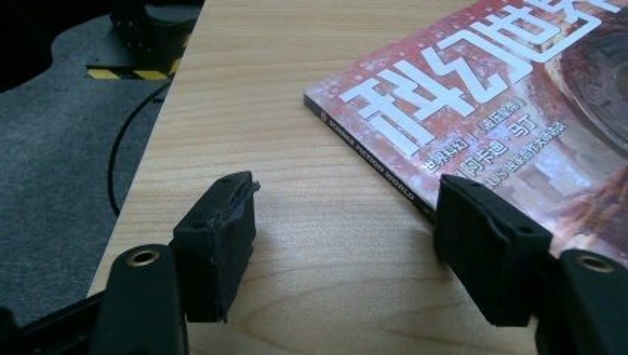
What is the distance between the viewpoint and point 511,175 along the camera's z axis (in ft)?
0.377

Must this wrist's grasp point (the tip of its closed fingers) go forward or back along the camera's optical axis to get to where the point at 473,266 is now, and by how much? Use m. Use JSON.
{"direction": "back", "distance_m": 0.038}

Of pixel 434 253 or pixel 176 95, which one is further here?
pixel 176 95

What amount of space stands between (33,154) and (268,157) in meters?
1.234

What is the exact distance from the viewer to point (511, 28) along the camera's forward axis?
0.166 metres

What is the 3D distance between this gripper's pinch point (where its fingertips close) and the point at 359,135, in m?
0.028

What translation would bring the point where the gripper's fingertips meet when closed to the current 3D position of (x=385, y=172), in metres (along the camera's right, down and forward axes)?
(0.016, -0.009, 0.007)

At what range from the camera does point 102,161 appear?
990 mm

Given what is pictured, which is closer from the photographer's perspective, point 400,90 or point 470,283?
point 470,283

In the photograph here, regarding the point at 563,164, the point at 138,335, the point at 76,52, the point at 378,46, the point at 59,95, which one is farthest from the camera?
the point at 76,52

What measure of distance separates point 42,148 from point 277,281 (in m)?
1.260

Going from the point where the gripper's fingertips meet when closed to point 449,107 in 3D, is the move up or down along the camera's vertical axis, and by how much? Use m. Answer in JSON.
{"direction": "up", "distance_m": 0.036}

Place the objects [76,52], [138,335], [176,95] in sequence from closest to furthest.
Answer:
1. [138,335]
2. [176,95]
3. [76,52]

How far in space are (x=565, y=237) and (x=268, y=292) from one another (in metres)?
0.096

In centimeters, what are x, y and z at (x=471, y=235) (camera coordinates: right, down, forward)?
(3.7, 1.4, 7.5)

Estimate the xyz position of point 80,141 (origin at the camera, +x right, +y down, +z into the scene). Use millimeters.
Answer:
(-757, -118, 1037)

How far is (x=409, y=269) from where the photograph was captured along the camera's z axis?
0.337 feet

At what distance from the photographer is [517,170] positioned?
0.116m

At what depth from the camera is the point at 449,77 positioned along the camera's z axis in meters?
0.144

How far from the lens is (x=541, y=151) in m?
0.121

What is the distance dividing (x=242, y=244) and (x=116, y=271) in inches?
1.13

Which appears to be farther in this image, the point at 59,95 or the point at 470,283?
the point at 59,95

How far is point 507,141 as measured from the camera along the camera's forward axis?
0.124 meters

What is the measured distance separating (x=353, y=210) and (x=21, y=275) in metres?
1.033

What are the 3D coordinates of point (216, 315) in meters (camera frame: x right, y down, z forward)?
(-0.020, 0.030, 0.068)

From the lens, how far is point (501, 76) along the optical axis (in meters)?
0.145

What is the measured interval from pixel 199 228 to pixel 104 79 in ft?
4.694
